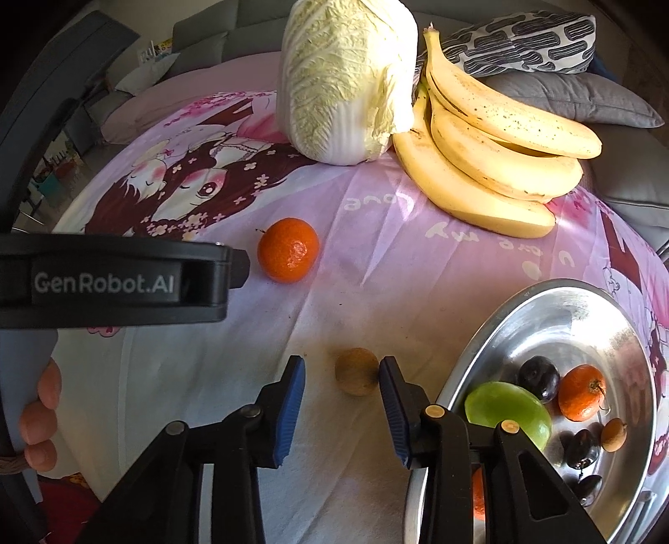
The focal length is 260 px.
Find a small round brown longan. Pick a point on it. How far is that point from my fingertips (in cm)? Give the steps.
Where the fingertips would meet: pixel (341, 365), depth ~ 12.9 cm
Small round brown longan: pixel (357, 372), depth ~ 12.4 cm
Forward = object depth - fingertip depth = 12.4 - 12.9 = -0.5 cm
Right of the fingertips ~ 0.8 cm
Down from the fingertips ~ 0.2 cm
Total distance = sqrt(forward**2 + right**2 + down**2) = sqrt((-0.5)**2 + 0.8**2 + 0.2**2) = 1.0 cm
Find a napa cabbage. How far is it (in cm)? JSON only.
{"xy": [347, 79], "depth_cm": 12.2}
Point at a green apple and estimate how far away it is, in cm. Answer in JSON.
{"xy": [508, 408], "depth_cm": 9.7}
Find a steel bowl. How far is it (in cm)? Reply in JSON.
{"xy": [493, 334], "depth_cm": 11.1}
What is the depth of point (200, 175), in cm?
23.2
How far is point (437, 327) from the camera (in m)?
0.146
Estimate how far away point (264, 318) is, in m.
0.155
